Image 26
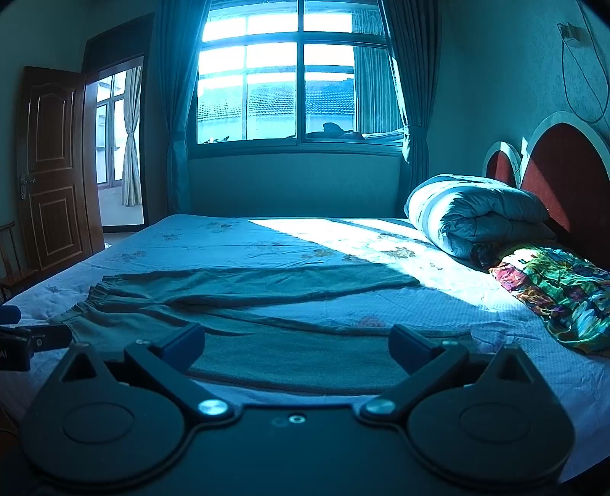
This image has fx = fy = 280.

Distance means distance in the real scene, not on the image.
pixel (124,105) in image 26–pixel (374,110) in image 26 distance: 3.42 m.
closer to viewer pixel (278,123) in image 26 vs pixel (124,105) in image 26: Pixel (278,123) in image 26.
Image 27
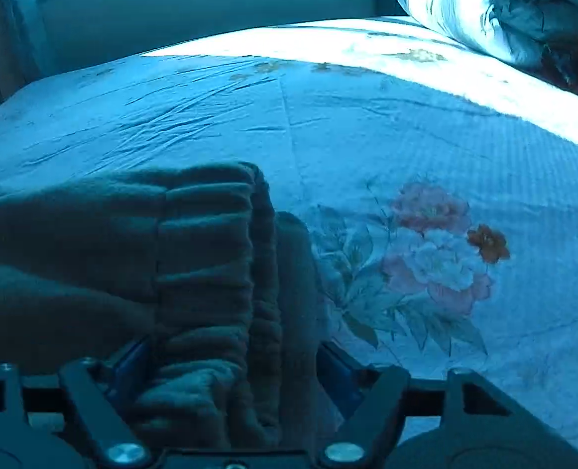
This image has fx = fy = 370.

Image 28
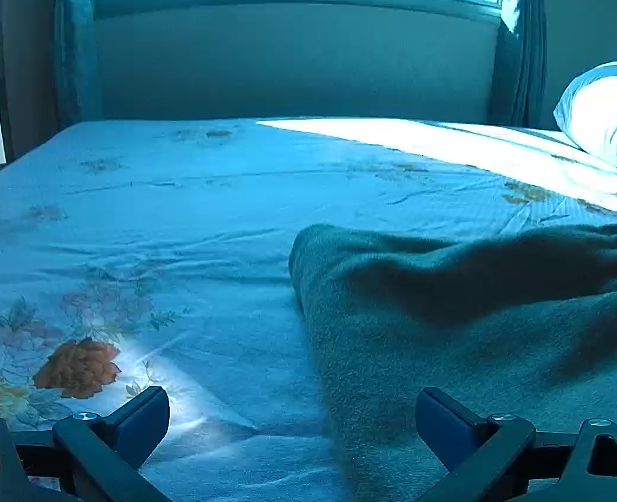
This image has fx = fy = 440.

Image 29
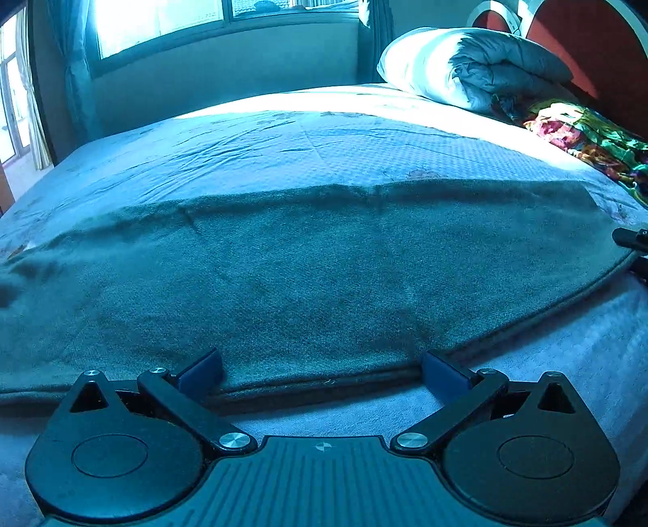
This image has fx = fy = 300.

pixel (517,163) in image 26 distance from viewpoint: 1.06 m.
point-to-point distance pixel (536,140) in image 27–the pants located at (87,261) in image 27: 0.41 m.
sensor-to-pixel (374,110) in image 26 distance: 2.11 m.
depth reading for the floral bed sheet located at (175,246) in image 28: 0.41 m.
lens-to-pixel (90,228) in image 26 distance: 2.16 m.
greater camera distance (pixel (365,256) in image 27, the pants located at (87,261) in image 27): Pixel (365,256) in image 27.
